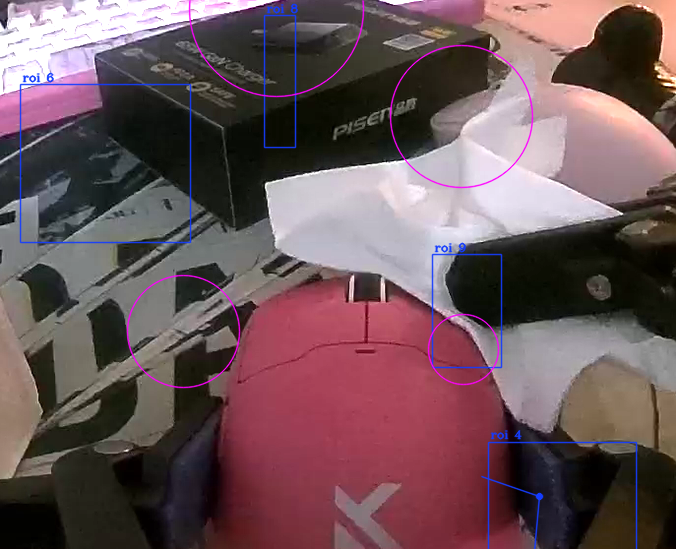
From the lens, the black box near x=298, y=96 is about 239 mm away.
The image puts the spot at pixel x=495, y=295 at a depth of 156 mm.
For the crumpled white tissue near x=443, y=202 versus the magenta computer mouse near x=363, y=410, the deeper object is the crumpled white tissue.
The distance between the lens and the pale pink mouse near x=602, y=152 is 220 mm.
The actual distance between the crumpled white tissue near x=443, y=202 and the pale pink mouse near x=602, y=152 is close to 79 mm.
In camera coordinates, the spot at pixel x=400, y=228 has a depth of 173 mm.
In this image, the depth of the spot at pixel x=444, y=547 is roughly 113 mm.
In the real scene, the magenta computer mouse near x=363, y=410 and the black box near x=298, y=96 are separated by 140 mm, point to point.
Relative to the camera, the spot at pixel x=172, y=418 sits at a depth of 179 mm.
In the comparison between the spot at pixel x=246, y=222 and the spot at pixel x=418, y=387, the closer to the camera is the spot at pixel x=418, y=387.
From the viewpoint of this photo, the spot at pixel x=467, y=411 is 130 mm away.
